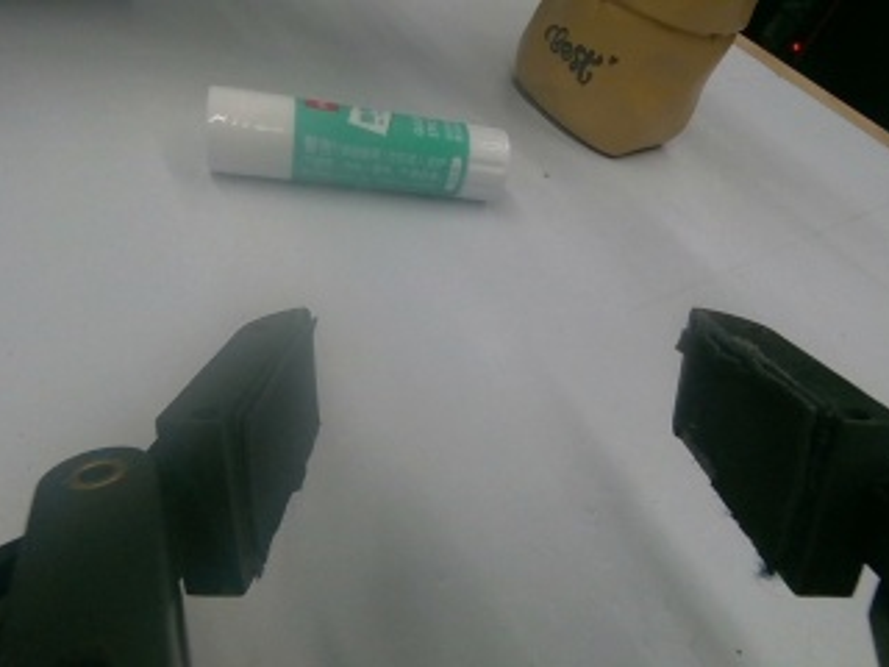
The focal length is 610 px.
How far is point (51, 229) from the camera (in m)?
0.163
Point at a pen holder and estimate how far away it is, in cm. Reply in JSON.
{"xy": [620, 56], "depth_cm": 23.7}
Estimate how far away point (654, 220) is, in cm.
24.4
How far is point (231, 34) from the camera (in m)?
0.254
